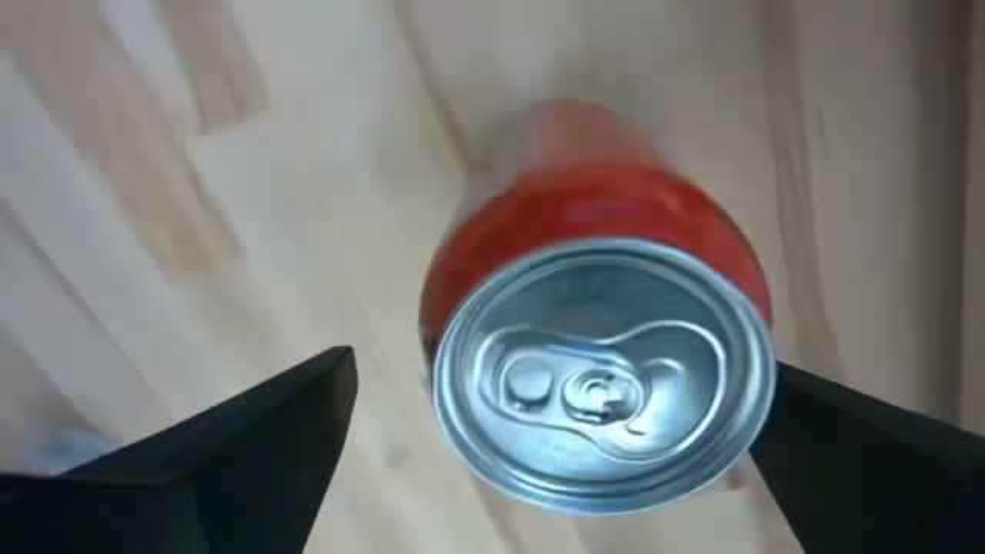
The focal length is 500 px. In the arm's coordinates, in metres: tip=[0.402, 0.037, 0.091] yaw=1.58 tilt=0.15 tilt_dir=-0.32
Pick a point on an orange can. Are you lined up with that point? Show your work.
Orange can: pixel (599, 377)
Where the gripper would land: (543, 368)
Offset right in the image ≈ 0.008 m
Offset up in the image ≈ 0.018 m
Image right, in the arm's axes = (cos(yaw), sin(yaw)) = (cos(1.58), sin(1.58)) = (-0.009, 1.000)
Image up, in the arm's axes = (-sin(yaw), cos(yaw)) = (-1.000, -0.009)
Move = offset right * image right + offset up * image up = 0.008 * (-0.009, 1.000) + 0.018 * (-1.000, -0.009) = (-0.018, 0.008) m
Goal = tip + move = (0.402, 0.037) + (-0.018, 0.008) = (0.384, 0.045) m
Distance to move = sqrt((-0.018)^2 + 0.008^2) = 0.01970 m
Lined up (within 0.02 m)? 0.01970 < 0.02, so yes
